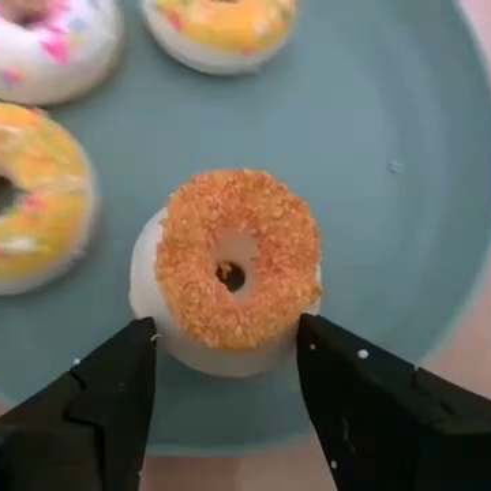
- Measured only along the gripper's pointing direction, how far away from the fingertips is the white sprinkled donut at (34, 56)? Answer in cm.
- Approximately 4 centimetres
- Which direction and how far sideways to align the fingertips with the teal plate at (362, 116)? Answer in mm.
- Right: 51 millimetres
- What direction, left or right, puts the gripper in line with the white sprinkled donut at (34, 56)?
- Left
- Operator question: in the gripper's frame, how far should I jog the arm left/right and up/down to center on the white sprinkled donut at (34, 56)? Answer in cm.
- Left: 5 centimetres; up: 6 centimetres
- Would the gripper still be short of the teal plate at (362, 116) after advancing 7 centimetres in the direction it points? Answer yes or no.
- No
